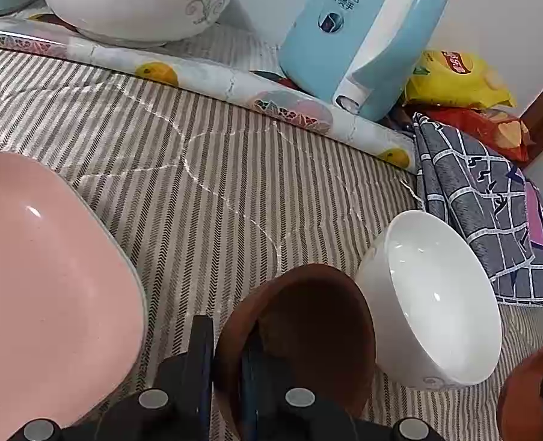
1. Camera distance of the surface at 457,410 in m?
0.239
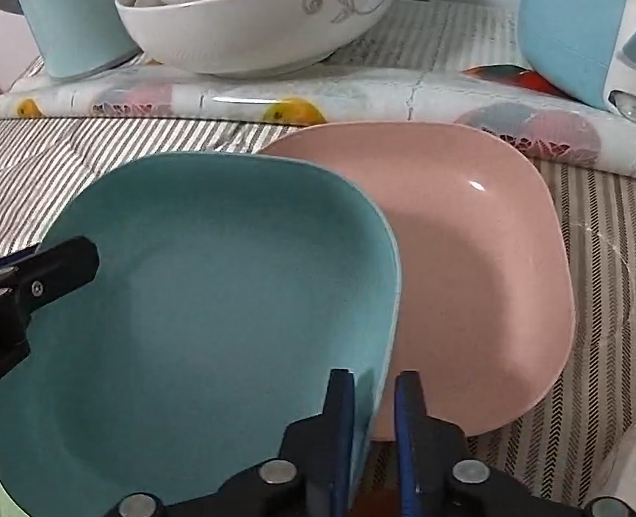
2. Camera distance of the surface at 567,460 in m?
0.140
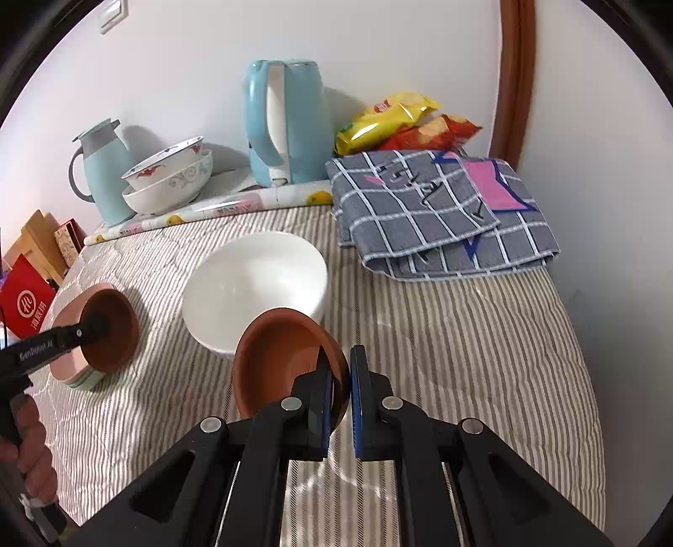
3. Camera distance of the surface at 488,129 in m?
0.422
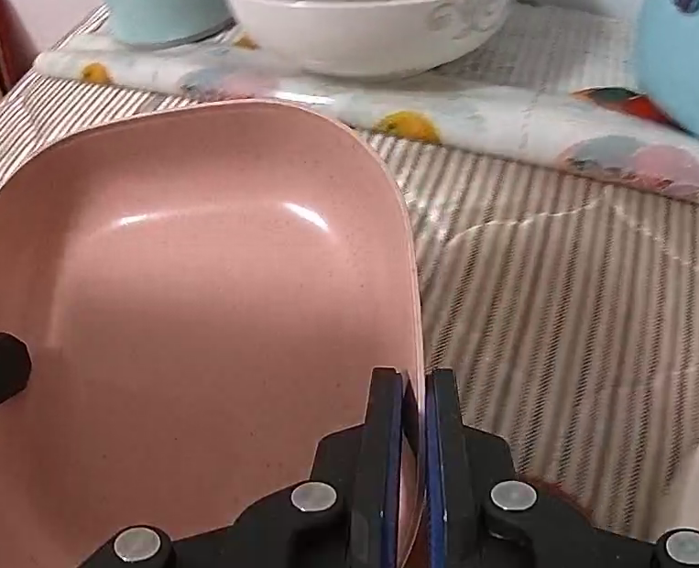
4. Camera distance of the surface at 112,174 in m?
0.171
